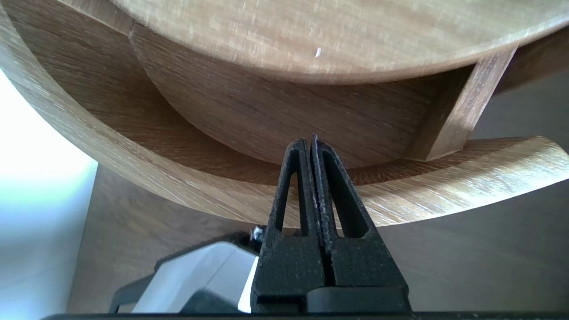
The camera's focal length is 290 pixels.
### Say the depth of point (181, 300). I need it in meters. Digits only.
0.475

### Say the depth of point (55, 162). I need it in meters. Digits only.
0.675

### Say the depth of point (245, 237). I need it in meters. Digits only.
0.488

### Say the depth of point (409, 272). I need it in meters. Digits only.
0.618

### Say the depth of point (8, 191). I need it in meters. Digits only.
0.600

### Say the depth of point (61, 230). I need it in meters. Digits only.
0.741

